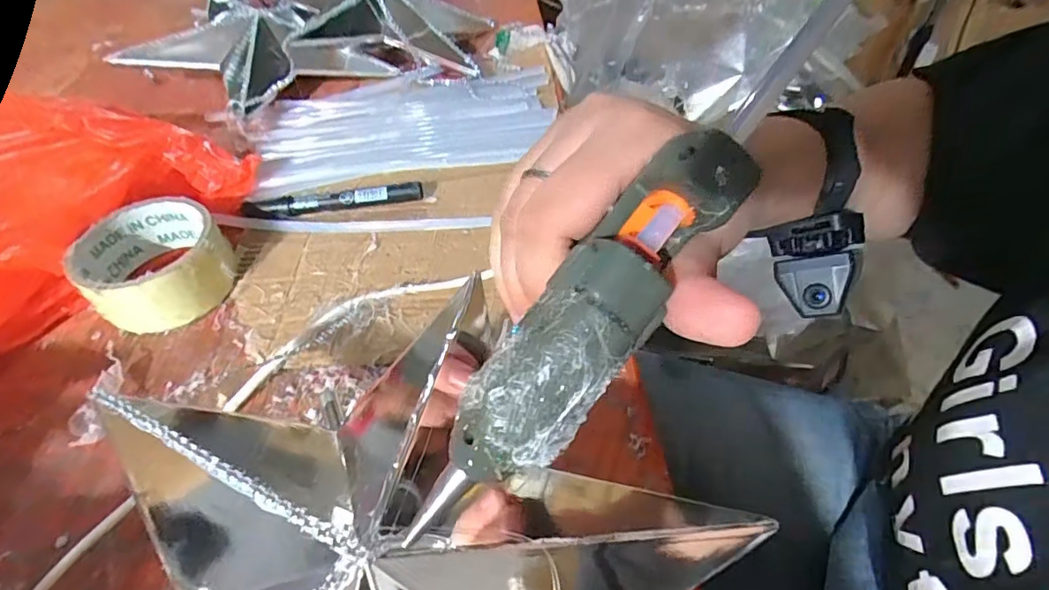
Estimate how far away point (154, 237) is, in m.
0.323
